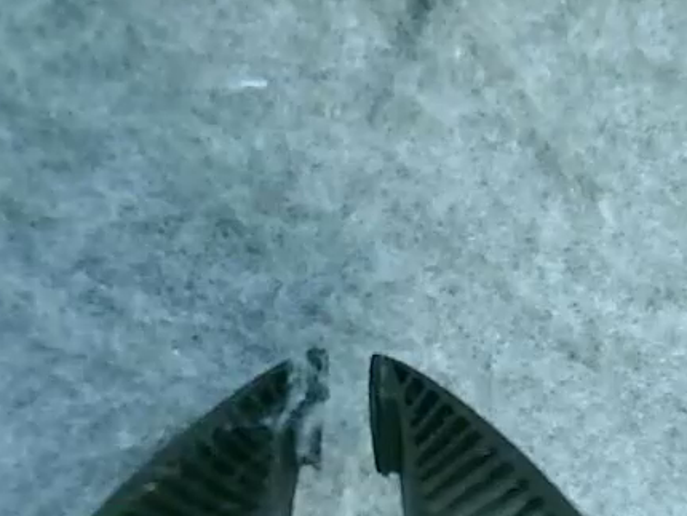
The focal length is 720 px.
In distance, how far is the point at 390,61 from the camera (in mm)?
134

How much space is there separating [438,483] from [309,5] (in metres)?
0.09

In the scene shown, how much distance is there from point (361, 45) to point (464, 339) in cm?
5.8

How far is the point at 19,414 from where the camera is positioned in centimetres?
12.6

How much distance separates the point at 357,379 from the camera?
131mm

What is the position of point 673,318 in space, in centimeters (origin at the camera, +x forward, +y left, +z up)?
(13.7, -6.4, -1.2)

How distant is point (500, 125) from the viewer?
135 mm

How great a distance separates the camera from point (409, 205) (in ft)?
0.44

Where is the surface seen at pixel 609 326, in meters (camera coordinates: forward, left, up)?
(0.136, -0.051, -0.013)

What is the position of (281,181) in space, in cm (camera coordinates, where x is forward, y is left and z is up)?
(13.2, 1.1, 1.4)

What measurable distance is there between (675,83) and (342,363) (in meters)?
0.09

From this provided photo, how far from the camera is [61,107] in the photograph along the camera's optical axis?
0.423ft

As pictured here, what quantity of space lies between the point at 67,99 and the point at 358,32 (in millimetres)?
53

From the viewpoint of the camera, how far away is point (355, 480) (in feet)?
0.43

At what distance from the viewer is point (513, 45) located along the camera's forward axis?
13.6cm

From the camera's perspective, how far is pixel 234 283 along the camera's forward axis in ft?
0.43

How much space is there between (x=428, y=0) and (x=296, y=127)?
0.04m

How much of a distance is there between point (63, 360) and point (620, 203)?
105 mm
